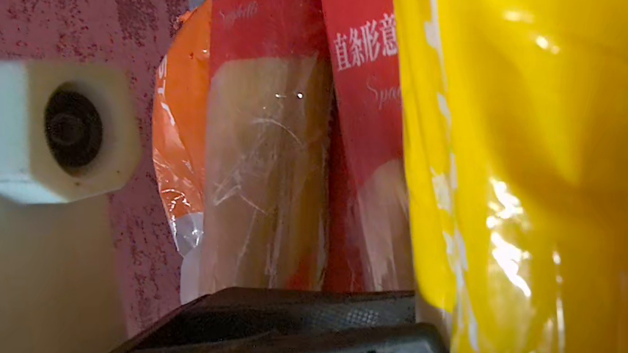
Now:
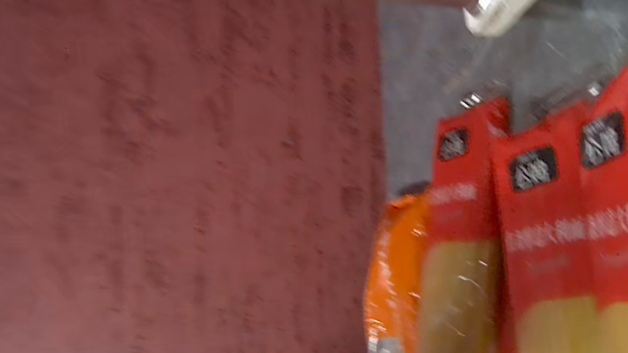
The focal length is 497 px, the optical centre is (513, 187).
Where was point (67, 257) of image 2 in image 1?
out of view
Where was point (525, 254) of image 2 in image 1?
[365, 72]
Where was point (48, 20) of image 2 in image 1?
out of view
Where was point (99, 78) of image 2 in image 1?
out of view
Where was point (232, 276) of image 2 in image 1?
out of view
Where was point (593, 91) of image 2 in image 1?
out of view
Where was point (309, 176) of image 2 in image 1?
out of view
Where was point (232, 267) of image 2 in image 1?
out of view
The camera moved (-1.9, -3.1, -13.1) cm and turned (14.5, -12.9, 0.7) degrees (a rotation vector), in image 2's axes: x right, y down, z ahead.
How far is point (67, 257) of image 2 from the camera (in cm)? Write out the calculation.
Match in image 1: out of view, so can't triangulate
Depth ~ 55.0 cm
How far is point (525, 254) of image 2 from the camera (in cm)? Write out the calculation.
Match in image 1: (365, 72)
Lens distortion: small, but non-square pixels can throw off triangulation
Depth ~ 31.2 cm
